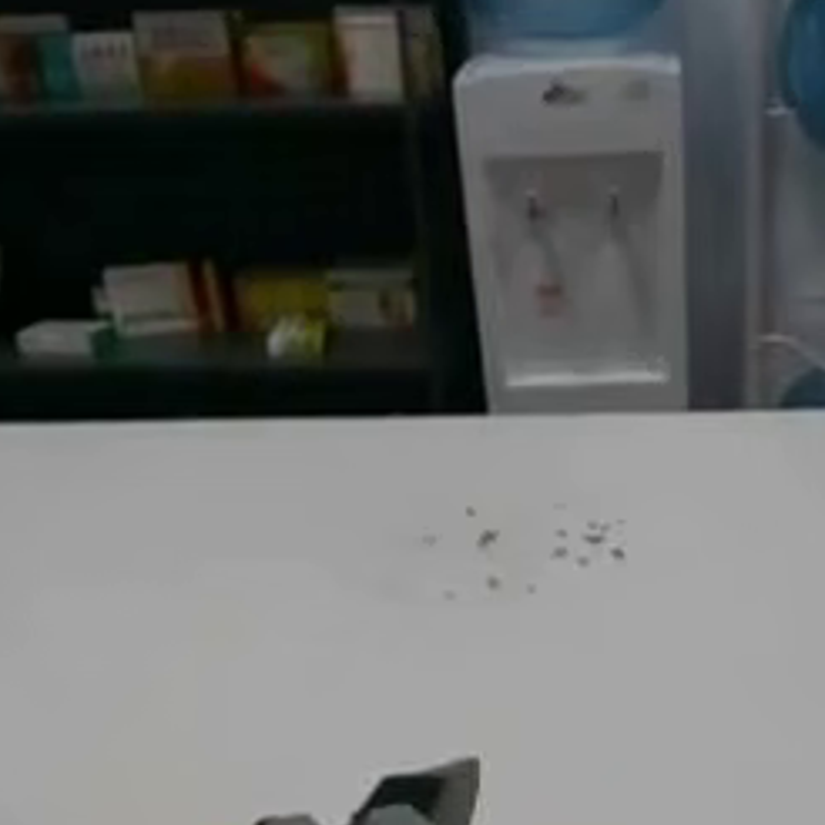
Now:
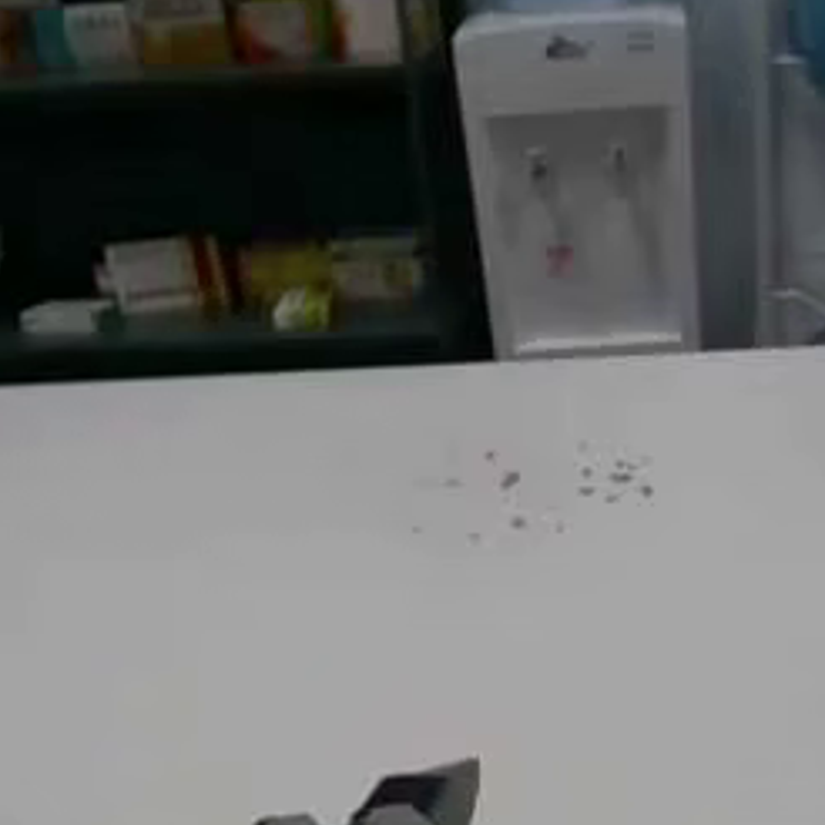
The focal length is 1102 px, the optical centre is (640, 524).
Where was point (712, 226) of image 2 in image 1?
[704, 267]
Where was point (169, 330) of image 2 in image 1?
[164, 353]
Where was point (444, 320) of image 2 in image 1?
[436, 353]
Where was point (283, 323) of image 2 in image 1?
[277, 350]
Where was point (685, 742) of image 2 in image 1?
[642, 810]
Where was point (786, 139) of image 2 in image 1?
[778, 185]
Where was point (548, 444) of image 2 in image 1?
[526, 502]
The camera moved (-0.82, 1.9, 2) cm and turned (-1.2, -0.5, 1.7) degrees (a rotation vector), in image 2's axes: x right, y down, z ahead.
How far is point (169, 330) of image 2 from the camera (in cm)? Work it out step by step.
Match in image 1: (164, 353)
Lens distortion: small
With the camera's turn undone = (164, 353) rotated by (1.2, 0.5, -1.7) degrees = (169, 344)
Parallax in y = 344 - 330 = 14 px
Pixels from centre = 344 - 524 = -180 px
Depth = (focal length * move down - pixels from centre * move ahead) / parallax = (1102 * 1.9 - (-180) * 2) / 14 = (2093.8 - (-360)) / 14 = 2453.8 / 14 = 175.3 cm
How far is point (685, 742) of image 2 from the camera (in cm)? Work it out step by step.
Match in image 1: (642, 810)
Lens distortion: small
With the camera's turn undone = (642, 810) rotated by (1.2, 0.5, -1.7) degrees = (660, 785)
Parallax in y = 785 - 742 = 43 px
Pixels from centre = 785 - 524 = 261 px
Depth = (focal length * move down - pixels from centre * move ahead) / parallax = (1102 * 1.9 - 261 * 2) / 43 = (2093.8 - 522) / 43 = 1571.8 / 43 = 36.6 cm
